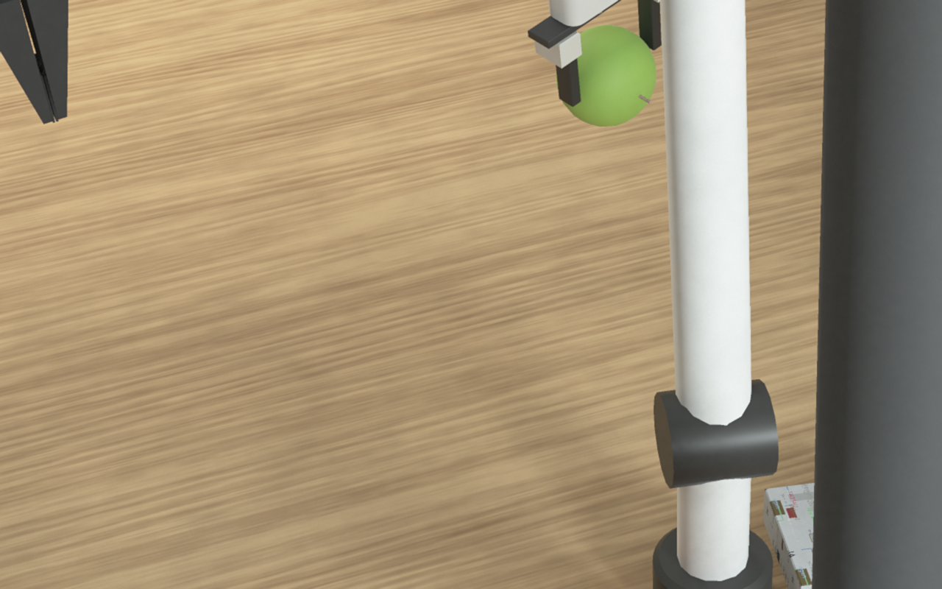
Q1. how much deeper in the frame is the spot at [239, 419] than the spot at [717, 207]
Options: 33.4 cm | 49.5 cm
A1. 33.4 cm

Q2. distance camera the spot at [709, 528]
Options: 44.2 cm | 96.0 cm
A2. 96.0 cm

Q3. Based on this photo, what's the distance between the spot at [742, 293] and the spot at [239, 419]?
Options: 87.5 cm | 44.5 cm
A3. 44.5 cm

Q4. Depth check: is the spot at [742, 293] in front of the spot at [926, 509] from the camera's point of view?
Options: Yes | No
A4. No

Q5. Tell me how far it is between the spot at [717, 207] and the spot at [723, 269].
Options: 3.6 cm | 2.3 cm | 1.4 cm
A5. 3.6 cm

Q6. Depth to the spot at [745, 582], please.
Options: 98.1 cm | 200.8 cm
A6. 98.1 cm

